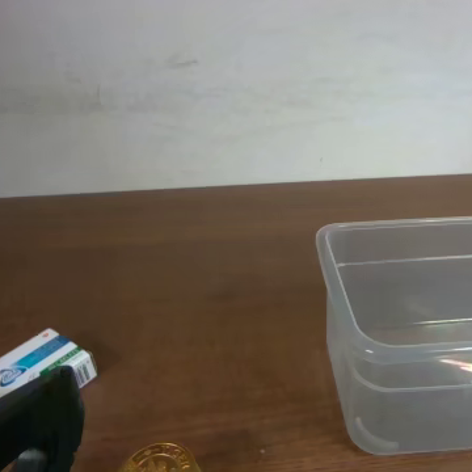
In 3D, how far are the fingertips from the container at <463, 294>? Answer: 28.9 centimeters.
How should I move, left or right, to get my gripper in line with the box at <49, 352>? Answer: Left.
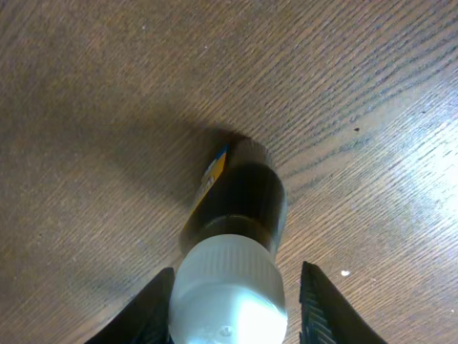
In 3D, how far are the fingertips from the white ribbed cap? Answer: 2.6 centimeters.
